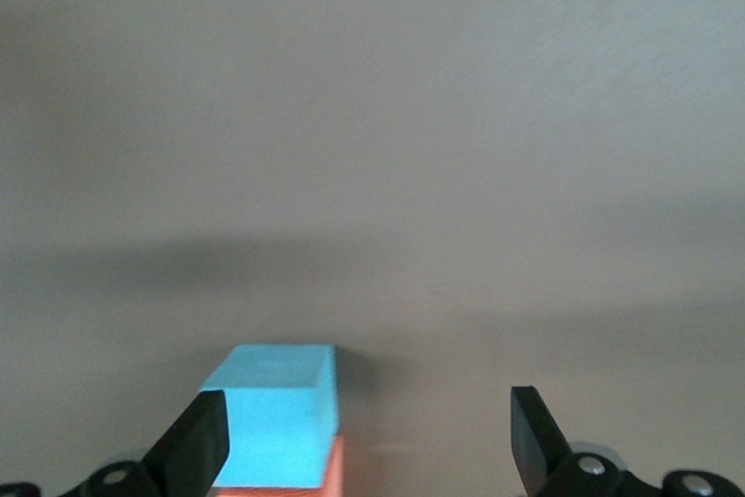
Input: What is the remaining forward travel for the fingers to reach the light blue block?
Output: Close to 81 millimeters.
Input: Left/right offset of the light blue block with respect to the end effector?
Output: Close to 52 millimeters left.
